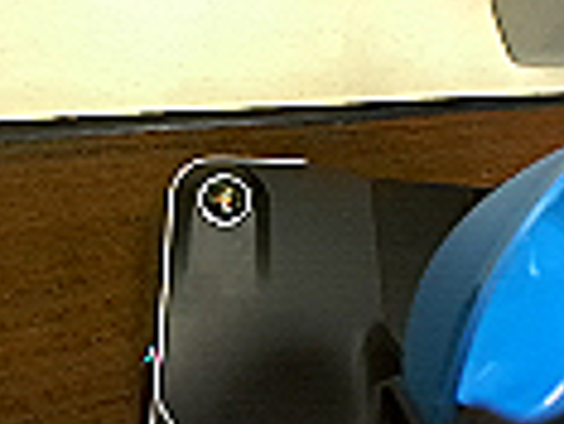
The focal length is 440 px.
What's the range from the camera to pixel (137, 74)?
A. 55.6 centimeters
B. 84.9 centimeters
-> B
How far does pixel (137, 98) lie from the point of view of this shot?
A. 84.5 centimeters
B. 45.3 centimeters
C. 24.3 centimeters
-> A
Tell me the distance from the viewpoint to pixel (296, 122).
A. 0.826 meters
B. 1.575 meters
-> A
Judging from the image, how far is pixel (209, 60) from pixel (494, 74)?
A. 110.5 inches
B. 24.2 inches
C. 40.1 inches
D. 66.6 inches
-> B
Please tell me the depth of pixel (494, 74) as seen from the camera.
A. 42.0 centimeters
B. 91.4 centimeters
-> B
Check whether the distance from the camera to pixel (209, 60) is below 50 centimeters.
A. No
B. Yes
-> A
